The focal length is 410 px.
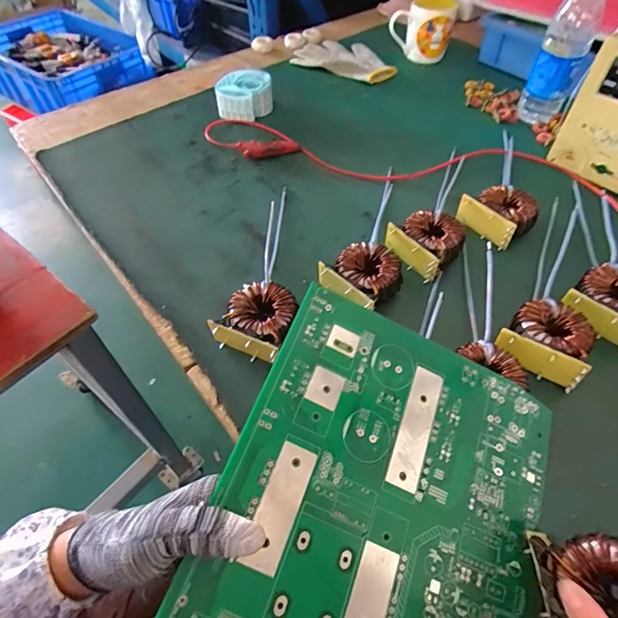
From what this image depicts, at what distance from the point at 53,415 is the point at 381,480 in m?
1.07

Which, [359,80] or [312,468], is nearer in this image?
[312,468]

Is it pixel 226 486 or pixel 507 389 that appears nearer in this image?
pixel 226 486

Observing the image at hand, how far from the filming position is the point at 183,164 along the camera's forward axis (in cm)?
62.1

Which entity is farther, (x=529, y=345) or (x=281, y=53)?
(x=281, y=53)

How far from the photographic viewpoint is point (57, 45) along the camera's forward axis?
4.990 ft

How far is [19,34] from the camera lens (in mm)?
1545

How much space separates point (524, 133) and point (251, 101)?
446 millimetres

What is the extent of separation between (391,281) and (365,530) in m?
0.24

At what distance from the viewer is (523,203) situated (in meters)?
0.50

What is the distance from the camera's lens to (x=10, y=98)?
4.812 ft

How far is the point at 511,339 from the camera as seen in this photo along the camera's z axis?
0.38m

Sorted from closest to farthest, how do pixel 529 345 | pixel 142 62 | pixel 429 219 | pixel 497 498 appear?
pixel 497 498 → pixel 529 345 → pixel 429 219 → pixel 142 62

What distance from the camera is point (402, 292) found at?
452 millimetres

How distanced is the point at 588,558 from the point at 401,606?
122 mm

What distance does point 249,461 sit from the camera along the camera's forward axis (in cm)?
26.4

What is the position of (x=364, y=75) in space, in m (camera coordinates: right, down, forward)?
(0.104, -0.437, 0.763)

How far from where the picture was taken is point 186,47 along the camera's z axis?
136.9 centimetres

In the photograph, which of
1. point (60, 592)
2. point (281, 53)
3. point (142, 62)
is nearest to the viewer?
point (60, 592)

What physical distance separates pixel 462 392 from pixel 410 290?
0.16m

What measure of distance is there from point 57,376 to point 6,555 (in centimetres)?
92.3

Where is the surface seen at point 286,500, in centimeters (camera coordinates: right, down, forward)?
(-1.4, 12.2, 26.0)

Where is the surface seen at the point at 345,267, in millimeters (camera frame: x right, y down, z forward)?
(39, -44, 439)
